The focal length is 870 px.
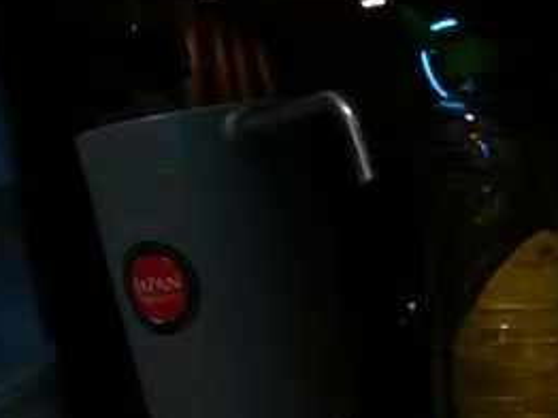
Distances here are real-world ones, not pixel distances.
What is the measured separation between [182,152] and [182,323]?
82 millimetres

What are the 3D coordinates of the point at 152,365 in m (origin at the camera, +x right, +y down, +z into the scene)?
(-0.063, 0.079, 0.441)

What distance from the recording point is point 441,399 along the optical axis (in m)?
0.45

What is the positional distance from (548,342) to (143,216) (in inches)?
8.38

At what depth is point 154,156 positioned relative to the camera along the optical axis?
16.49 inches

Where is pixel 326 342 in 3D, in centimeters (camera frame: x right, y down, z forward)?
(2.5, 6.8, 43.7)

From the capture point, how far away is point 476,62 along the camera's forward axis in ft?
1.38

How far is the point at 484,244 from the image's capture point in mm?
435

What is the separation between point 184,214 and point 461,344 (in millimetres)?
162

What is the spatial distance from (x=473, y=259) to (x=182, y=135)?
0.521 ft

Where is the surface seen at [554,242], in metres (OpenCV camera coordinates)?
(0.141, 0.015, 0.423)

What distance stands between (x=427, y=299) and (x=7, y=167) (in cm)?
25.4

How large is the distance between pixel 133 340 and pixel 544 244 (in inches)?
8.51

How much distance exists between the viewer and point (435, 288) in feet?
1.48

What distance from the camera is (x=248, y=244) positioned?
1.369ft

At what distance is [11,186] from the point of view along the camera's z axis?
486mm

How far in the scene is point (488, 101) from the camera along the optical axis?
1.389 feet

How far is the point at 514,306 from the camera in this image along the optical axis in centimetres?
43.6
